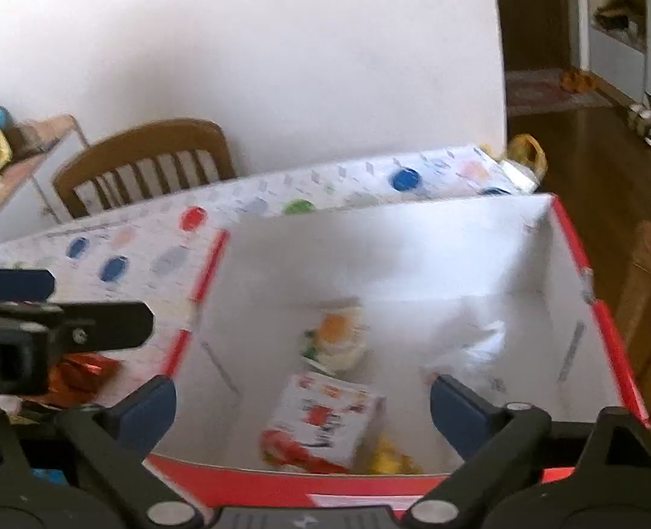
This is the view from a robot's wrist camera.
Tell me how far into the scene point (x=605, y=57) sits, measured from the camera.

I'd estimate 83.9 inches.

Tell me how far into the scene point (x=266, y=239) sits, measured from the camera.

I'd estimate 14.9 inches.

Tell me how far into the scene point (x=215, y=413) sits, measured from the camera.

I'd estimate 12.6 inches.

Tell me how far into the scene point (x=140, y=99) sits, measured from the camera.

I'd estimate 46.4 inches.

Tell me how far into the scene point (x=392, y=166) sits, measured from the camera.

I'd estimate 23.2 inches.

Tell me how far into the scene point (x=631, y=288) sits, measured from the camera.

I'd estimate 17.5 inches.

